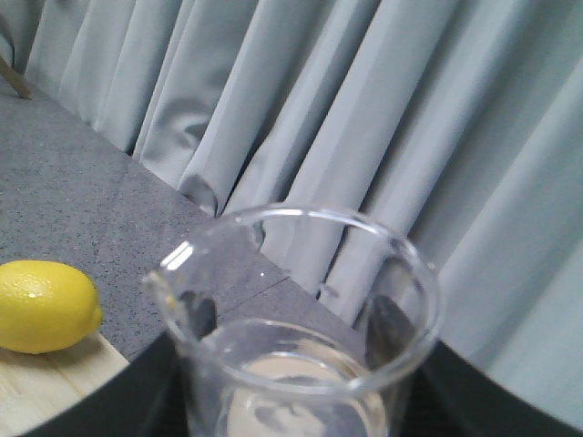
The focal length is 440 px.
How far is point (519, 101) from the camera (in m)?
0.52
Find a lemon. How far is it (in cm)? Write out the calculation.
Location: (49, 302)
Edges: (51, 261), (51, 350)
Span in the image = 350 - 261 = 89 px
Real span ≈ 6.2 cm
Depth = focal length * real span / span in the image = 440 * 6.2 / 89 = 30.7 cm
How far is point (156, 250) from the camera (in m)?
0.56
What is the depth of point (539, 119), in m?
0.49
